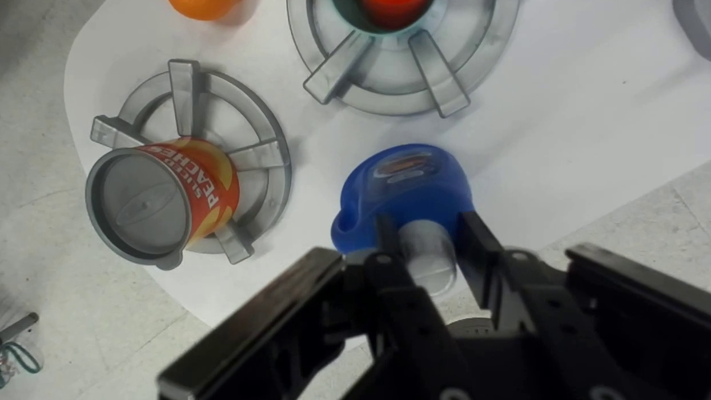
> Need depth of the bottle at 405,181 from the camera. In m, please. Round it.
Its depth is about 0.19 m.
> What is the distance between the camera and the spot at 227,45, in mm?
The camera is 273 mm from the spot at 227,45.
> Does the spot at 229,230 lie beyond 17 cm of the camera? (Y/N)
Y
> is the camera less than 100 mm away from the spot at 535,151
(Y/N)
N
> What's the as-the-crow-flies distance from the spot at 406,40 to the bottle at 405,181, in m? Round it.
Just about 0.10 m.
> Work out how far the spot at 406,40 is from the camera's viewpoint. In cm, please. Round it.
Somewhere near 24 cm.
